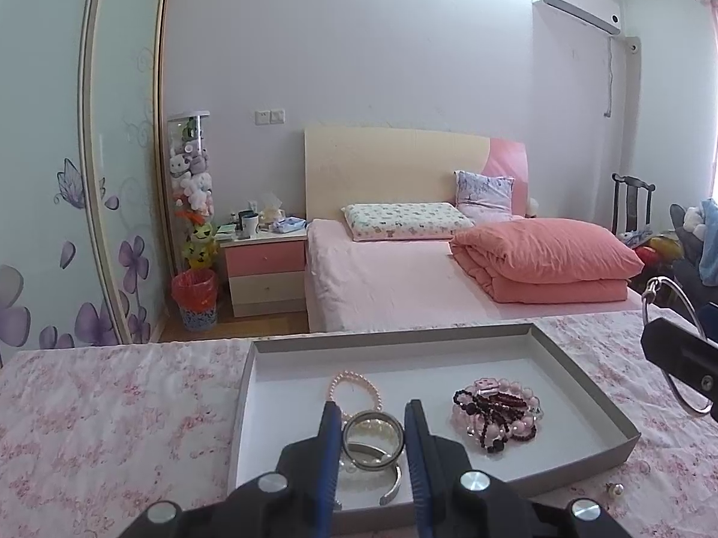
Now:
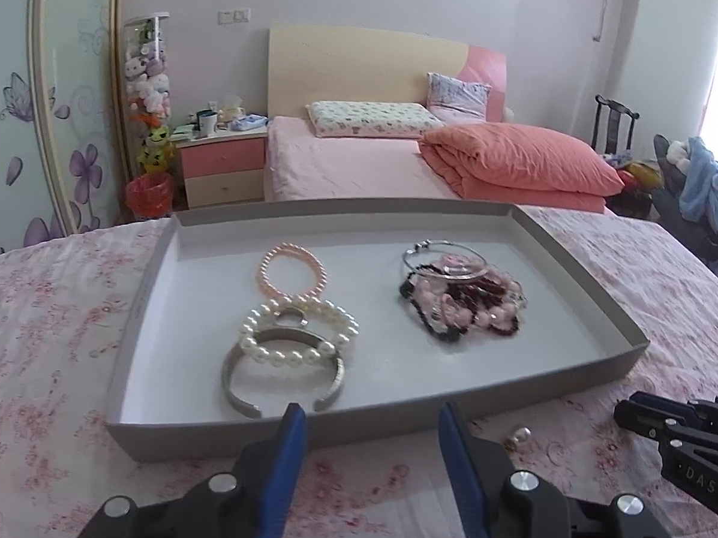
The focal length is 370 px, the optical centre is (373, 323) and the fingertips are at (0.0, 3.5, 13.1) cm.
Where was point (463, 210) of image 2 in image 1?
[490, 333]
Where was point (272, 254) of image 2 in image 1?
[336, 380]
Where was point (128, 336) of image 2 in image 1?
[233, 447]
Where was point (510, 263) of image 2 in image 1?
[530, 376]
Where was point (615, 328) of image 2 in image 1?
[614, 425]
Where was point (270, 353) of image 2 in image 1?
[345, 463]
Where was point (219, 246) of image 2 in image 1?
[291, 371]
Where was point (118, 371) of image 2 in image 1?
[230, 475]
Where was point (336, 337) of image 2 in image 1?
[394, 450]
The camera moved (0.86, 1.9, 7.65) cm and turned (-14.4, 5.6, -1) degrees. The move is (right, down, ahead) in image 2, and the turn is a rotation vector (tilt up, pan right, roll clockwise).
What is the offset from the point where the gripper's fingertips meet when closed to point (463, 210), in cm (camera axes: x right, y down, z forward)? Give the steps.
Match in image 1: (490, 333)
Lens distortion: too large to triangulate
Depth by eye ~ 33.9 cm
Right of the camera ~ 8.7 cm
Down from the camera ~ -10.9 cm
Offset = (right, down, depth) - fingertips = (8.7, -10.9, 33.9) - (0.0, 3.5, 13.1) = (8.7, -14.4, 20.8) cm
Between the fingers? no
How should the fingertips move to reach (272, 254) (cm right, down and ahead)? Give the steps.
Match in image 1: (336, 380)
Lens distortion: too large to triangulate
Depth by eye ~ 28.2 cm
Right of the camera ~ -8.1 cm
Down from the camera ~ -5.5 cm
Offset = (right, down, depth) - fingertips = (-8.1, -5.5, 28.2) - (0.0, 3.5, 13.1) = (-8.1, -9.0, 15.1) cm
Between the fingers? no
